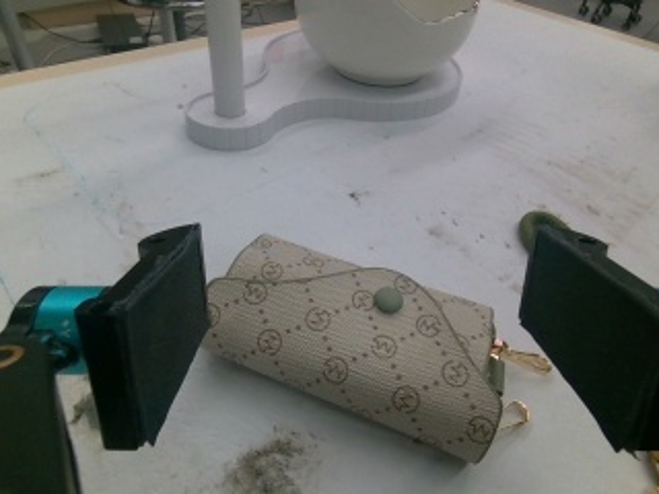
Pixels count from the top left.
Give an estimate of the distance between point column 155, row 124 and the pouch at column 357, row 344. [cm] The distance is about 22.9 centimetres.
